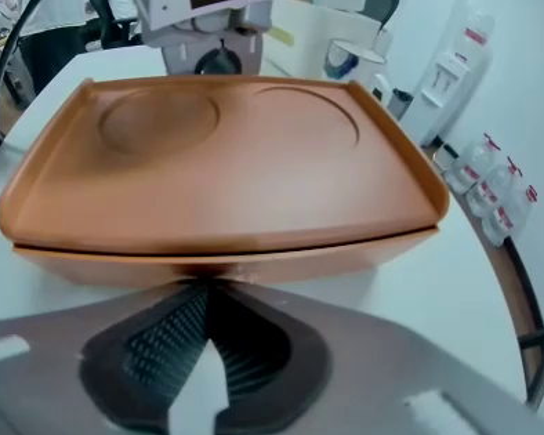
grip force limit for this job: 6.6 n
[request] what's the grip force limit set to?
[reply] 6.6 n
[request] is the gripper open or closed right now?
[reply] it looks closed or nearly closed, with the finger tips together at the container's edge.
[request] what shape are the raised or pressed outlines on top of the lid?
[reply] they're round, like circles.
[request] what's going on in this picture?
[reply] a gripper is at the edge of a brown lidded container on a white table, with another robotic-looking device on the far side and some large clear bottles on the floor to the right.
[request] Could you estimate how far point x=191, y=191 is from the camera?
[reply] Depth: 3.3 inches.
